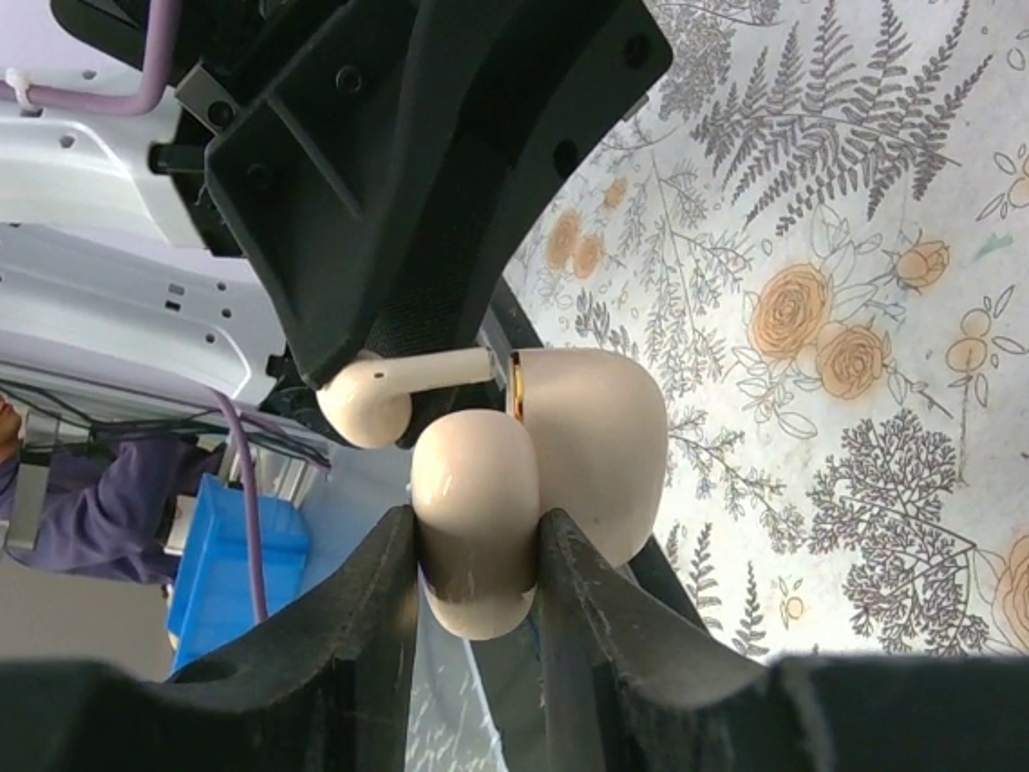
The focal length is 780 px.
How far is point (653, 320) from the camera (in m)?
0.392
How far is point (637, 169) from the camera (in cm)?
43.9
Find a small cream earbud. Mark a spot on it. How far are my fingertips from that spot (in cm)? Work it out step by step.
Where the fingertips would meet: pixel (478, 523), depth ≈ 14.9 cm
Small cream earbud: pixel (472, 454), depth ≈ 12.8 cm
Ahead = object depth - fingertip depth = 12.8 - 14.9 = -2.1 cm
Right of the fingertips ≈ -0.1 cm
Down from the fingertips ≈ -1.4 cm
Distance = √(ahead² + right² + down²) = √((-2.1)² + (-0.1)² + (-1.4)²) = 2.5 cm
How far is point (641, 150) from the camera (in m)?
0.441
